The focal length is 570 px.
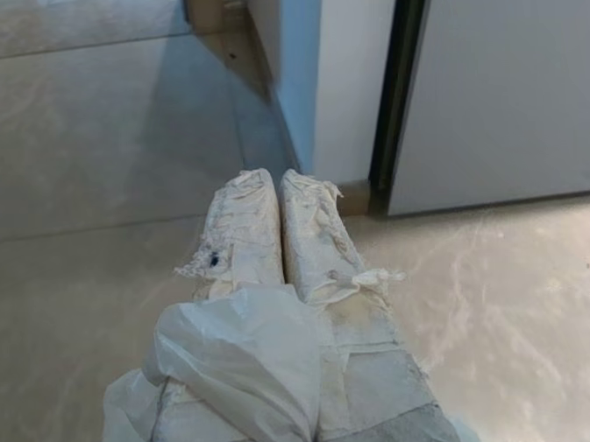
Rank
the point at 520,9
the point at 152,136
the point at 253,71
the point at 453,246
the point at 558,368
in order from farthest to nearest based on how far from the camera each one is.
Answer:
the point at 253,71
the point at 152,136
the point at 453,246
the point at 558,368
the point at 520,9

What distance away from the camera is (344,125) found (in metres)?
0.880

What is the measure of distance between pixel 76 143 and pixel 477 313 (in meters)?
0.825

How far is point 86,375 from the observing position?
2.635 ft

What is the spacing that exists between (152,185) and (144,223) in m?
0.094

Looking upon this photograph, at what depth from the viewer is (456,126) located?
861mm

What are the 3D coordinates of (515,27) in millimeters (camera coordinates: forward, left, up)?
(753, -275, 245)

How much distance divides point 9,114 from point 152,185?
0.427 m

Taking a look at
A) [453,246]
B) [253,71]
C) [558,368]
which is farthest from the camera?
[253,71]

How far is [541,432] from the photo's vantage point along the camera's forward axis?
30.68 inches

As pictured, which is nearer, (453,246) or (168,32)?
(453,246)

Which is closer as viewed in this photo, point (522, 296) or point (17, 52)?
point (522, 296)

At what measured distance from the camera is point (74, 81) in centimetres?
128.5

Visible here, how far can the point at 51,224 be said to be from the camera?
3.258 feet

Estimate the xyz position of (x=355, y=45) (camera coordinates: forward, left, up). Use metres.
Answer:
(0.778, -0.078, 0.237)

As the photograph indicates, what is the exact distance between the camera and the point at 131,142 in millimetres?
1145

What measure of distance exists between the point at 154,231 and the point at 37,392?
13.11 inches

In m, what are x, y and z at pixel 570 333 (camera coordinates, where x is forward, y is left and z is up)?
(0.880, -0.398, -0.166)

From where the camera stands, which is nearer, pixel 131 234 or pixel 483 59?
pixel 483 59

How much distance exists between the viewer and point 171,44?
4.555ft

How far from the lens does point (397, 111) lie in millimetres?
837

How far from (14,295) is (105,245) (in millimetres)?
171

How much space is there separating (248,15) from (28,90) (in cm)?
56.2
